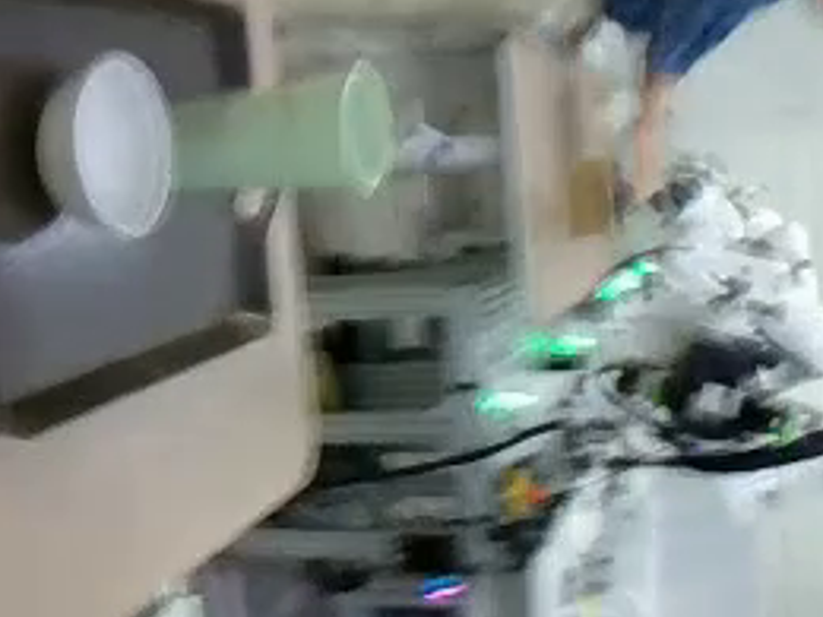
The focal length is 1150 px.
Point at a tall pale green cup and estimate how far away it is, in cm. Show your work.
Location: (318, 131)
Opposite edges: (284, 83), (284, 188)
Apparent span = 188 - 83 = 105 px
True span ≈ 7.4 cm
Distance = focal length × true span / apparent span = 1150 × 7.4 / 105 = 81.0 cm
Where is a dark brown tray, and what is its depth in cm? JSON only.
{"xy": [80, 314], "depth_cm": 74.3}
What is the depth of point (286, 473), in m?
1.06
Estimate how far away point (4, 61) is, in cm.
65.8
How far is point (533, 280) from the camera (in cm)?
230.9
